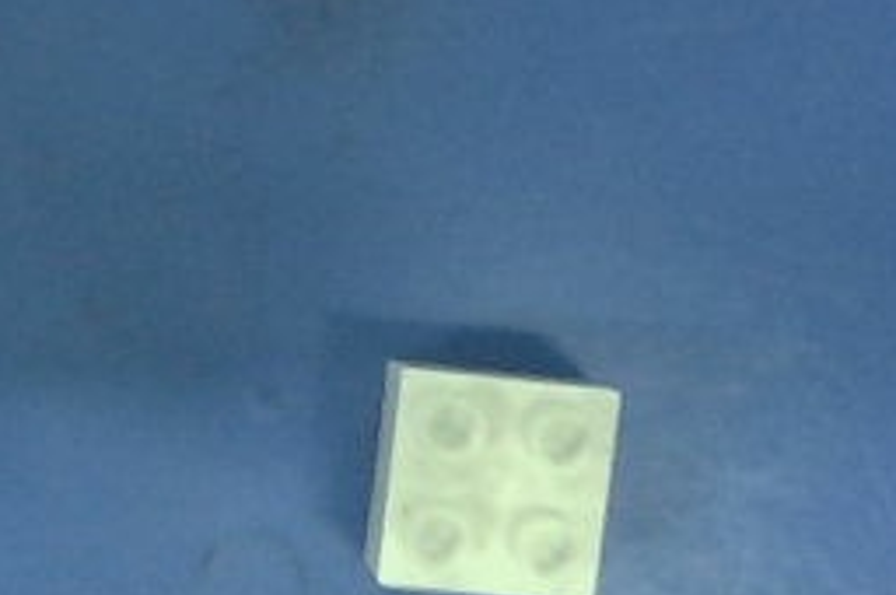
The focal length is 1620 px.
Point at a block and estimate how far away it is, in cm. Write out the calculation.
Position in the image: (491, 477)
Edges: (374, 472), (607, 500)
Apparent size = sqrt((607 - 374)^2 + (500 - 472)^2) = 235 px
Actual size ≈ 3.4 cm
Distance = focal length * actual size / apparent size = 1620 * 3.4 / 235 = 23.4 cm
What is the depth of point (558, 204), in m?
0.249
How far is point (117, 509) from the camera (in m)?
0.249
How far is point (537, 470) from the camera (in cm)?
23.2
